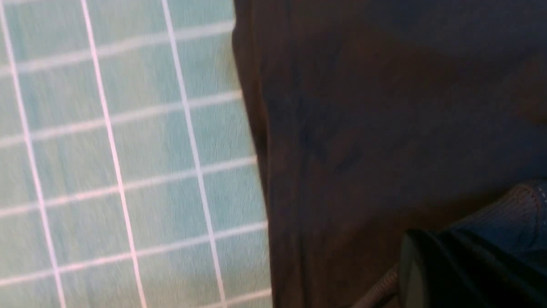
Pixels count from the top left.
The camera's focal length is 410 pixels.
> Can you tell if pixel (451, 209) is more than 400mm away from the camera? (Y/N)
N
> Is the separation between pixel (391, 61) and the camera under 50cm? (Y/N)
Y
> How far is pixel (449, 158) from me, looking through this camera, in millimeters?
246mm
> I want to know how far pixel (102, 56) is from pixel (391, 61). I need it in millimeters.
169mm
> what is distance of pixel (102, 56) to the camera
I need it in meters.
0.243m
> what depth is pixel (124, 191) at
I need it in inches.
9.7in
